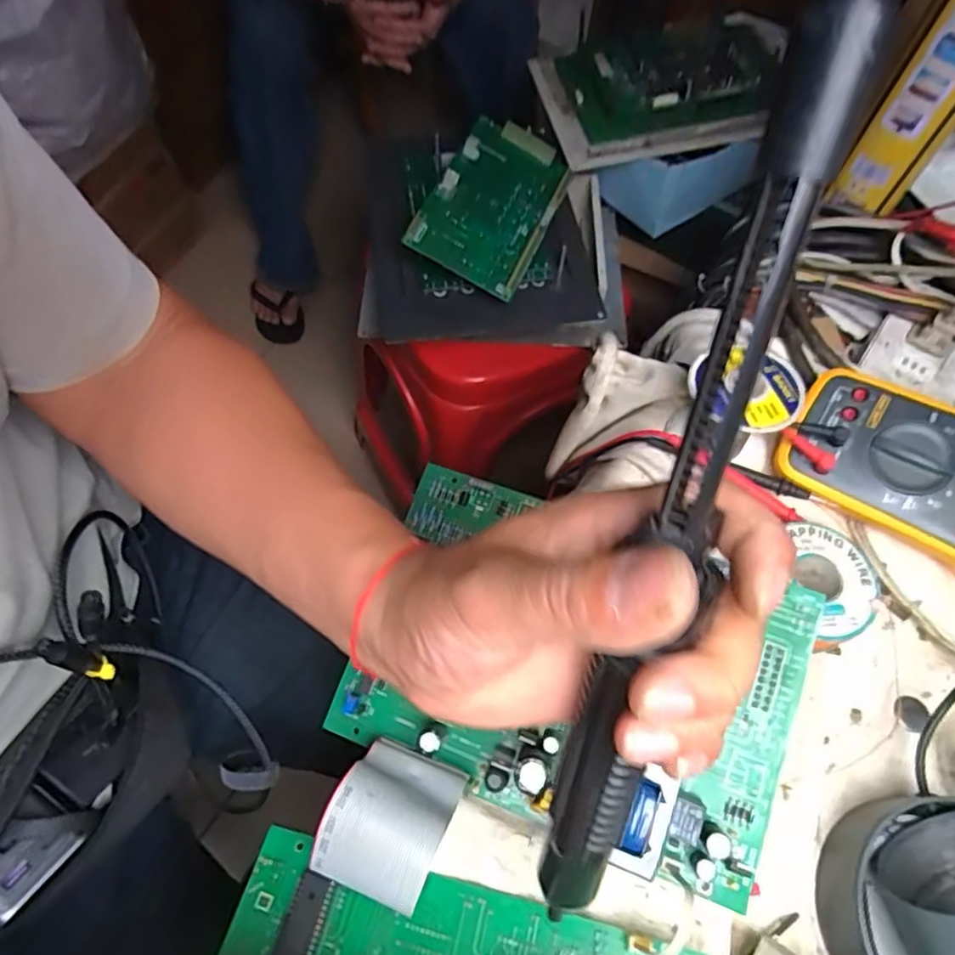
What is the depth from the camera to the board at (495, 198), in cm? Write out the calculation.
Opposite edges: (533, 133), (453, 273)
Actual size parallel to the image plane ≈ 16.4 cm
Apparent size = √((533 - 453)² + (273 - 133)²) = 161 px
Focal length ≈ 630 px
Depth = focal length · actual size / apparent size = 630 · 16.4 / 161 = 64.2 cm
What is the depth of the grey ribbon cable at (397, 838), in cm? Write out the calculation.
Opposite edges: (417, 753), (357, 892)
Actual size parallel to the image plane ≈ 7.1 cm
Apparent size = √((417 - 357)² + (892 - 753)²) = 151 px
Depth = focal length · actual size / apparent size = 630 · 7.1 / 151 = 29.6 cm
